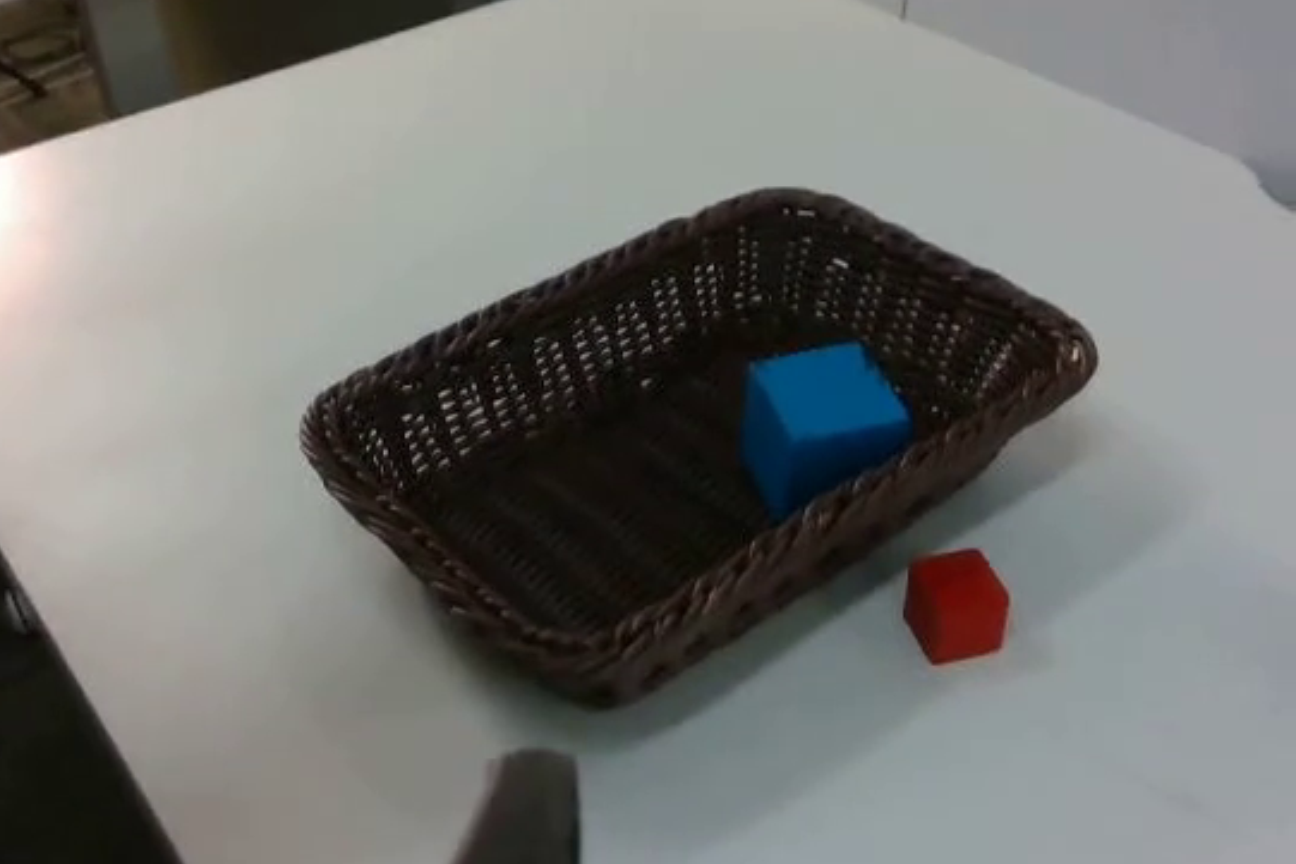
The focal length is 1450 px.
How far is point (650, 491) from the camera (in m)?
0.621
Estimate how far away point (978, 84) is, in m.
0.923
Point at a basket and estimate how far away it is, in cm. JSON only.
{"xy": [542, 455], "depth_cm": 64.3}
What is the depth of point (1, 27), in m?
2.779
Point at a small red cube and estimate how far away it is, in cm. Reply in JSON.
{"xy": [957, 599], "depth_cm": 53.8}
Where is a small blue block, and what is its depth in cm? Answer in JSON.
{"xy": [825, 420], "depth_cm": 56.8}
